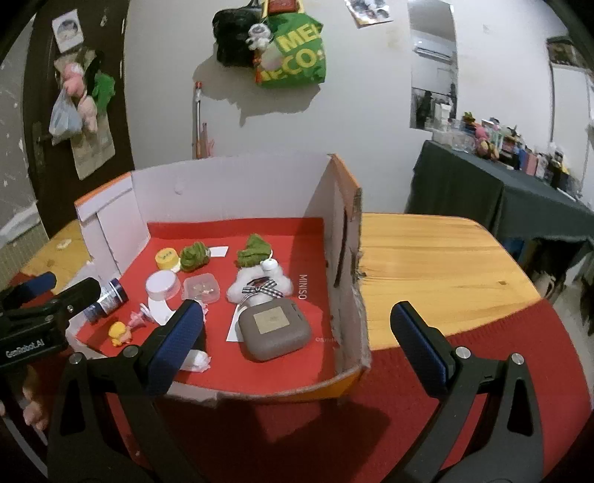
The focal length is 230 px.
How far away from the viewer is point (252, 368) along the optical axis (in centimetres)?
13.9

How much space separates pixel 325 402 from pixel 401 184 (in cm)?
117.0

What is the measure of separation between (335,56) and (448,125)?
615 mm

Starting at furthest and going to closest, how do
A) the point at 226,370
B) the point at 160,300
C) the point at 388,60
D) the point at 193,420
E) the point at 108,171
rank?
1. the point at 108,171
2. the point at 388,60
3. the point at 160,300
4. the point at 226,370
5. the point at 193,420

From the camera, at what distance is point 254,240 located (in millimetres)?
238

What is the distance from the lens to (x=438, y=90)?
2.540 ft

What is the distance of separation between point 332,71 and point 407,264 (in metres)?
0.984

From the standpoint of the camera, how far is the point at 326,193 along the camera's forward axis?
0.251 meters

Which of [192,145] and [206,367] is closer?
[206,367]

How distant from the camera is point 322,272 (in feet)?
0.742

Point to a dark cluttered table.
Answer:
(501, 186)

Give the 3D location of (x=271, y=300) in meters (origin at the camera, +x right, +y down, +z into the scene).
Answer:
(-0.018, 0.048, 0.173)

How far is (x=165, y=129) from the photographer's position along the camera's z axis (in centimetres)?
104.7

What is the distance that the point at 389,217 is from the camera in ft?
1.095

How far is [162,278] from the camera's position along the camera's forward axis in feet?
0.675

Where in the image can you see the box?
(230, 186)

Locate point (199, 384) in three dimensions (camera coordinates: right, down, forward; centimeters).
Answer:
(-6.4, 9.8, 12.3)

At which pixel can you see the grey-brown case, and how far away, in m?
(274, 330), 0.145 m

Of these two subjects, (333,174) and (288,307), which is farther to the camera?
(333,174)

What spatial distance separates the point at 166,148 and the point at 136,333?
1.289 metres
